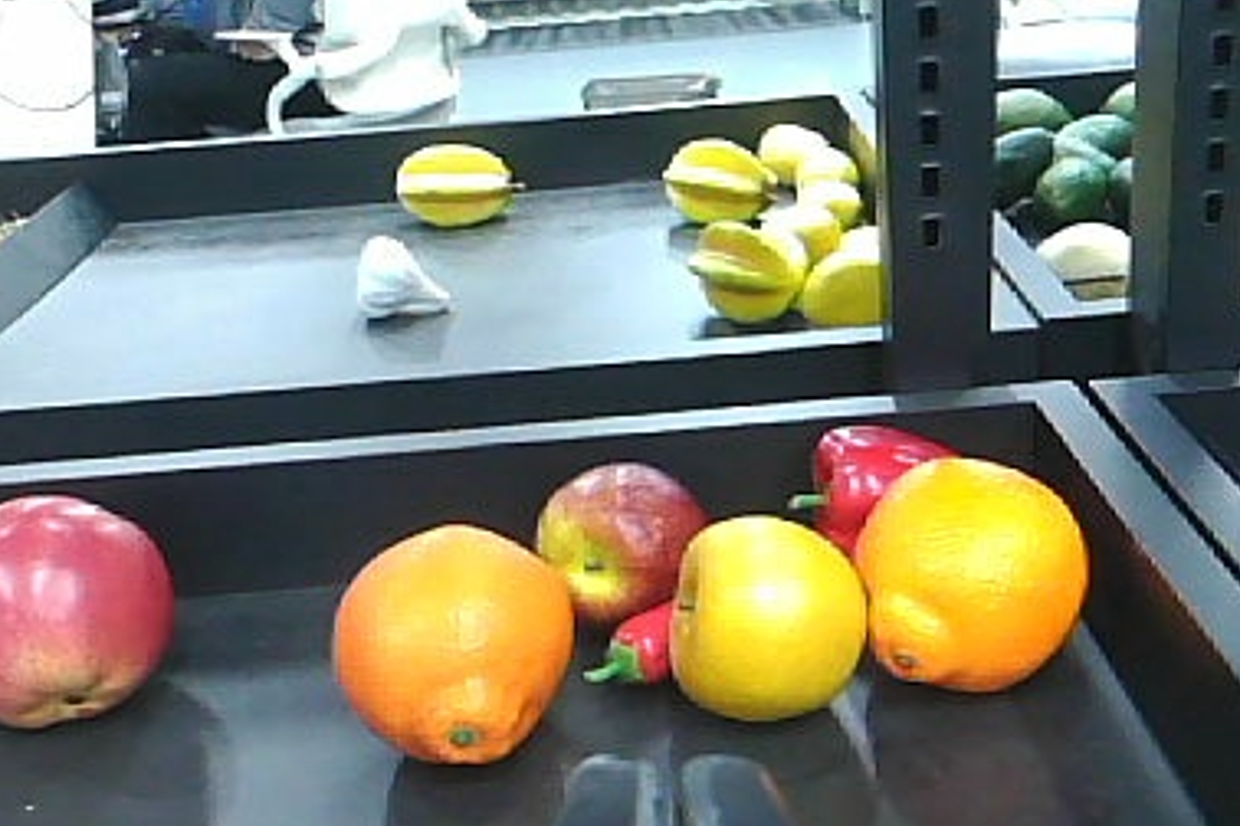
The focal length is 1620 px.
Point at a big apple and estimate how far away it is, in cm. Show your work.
Pixel: (57, 601)
Edge pixels: (54, 496), (54, 722)
Size in pixels = 722 - 496 = 226 px
Real size ~ 9.5 cm
Depth = focal length * real size / size in pixels = 1620 * 9.5 / 226 = 68.1 cm
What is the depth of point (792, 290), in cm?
109.9
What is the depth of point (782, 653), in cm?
62.2
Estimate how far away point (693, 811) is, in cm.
10.8
